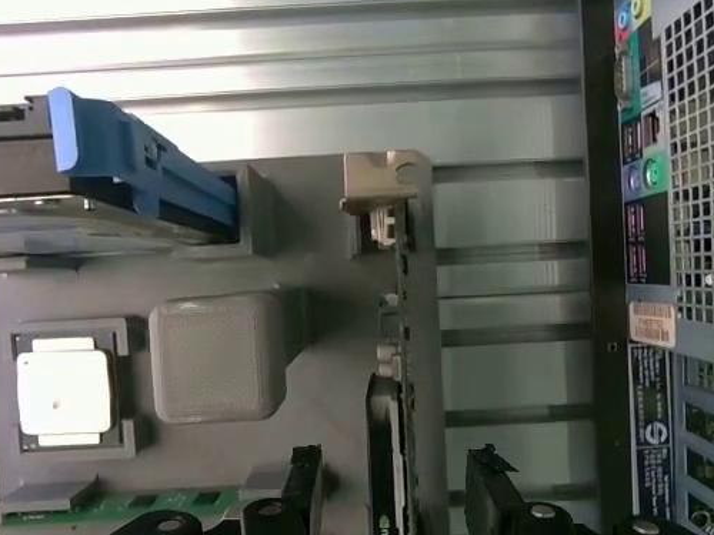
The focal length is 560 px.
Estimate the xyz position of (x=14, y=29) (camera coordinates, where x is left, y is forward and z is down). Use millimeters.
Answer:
(167, 281, -117)

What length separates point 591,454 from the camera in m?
0.265

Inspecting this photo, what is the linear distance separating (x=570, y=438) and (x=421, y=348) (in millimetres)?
85

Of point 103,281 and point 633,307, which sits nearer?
point 633,307

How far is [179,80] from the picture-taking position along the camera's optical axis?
10.94 inches

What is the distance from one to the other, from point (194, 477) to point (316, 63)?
0.681 ft

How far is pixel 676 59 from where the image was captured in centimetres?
20.6

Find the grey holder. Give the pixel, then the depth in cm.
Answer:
[330, 371], 26.7 cm

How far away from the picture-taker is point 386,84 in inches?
10.79

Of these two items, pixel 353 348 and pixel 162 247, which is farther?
pixel 353 348

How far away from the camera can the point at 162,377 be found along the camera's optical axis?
0.422ft

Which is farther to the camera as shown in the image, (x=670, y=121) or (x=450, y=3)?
(x=450, y=3)

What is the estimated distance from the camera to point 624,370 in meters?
0.252

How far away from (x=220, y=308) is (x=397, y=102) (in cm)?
17.7

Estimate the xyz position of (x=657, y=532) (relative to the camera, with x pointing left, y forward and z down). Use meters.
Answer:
(-0.051, 0.092, 0.045)

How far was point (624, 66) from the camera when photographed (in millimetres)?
239

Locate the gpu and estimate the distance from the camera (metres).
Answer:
[390,505], 0.191 metres

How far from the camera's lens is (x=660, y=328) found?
224 mm

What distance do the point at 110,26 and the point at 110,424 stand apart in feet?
0.625
